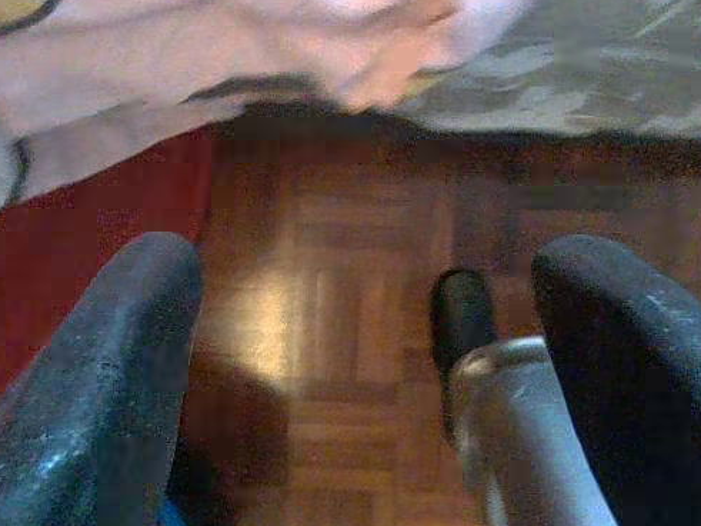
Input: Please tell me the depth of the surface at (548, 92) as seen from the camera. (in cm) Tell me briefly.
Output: The surface at (548, 92) appears at a camera distance of 39.1cm.
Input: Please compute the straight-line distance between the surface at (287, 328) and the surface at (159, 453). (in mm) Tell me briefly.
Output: Going straight from the surface at (287, 328) to the surface at (159, 453) covers 595mm.
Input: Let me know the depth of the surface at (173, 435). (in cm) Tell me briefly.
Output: The estimated depth of the surface at (173, 435) from the camera is 8.7cm.
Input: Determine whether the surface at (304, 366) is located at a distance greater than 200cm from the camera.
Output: no
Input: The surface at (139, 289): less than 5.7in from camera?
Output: yes
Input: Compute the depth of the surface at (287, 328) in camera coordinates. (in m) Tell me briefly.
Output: Looking through the camera, the surface at (287, 328) is about 0.667m away.
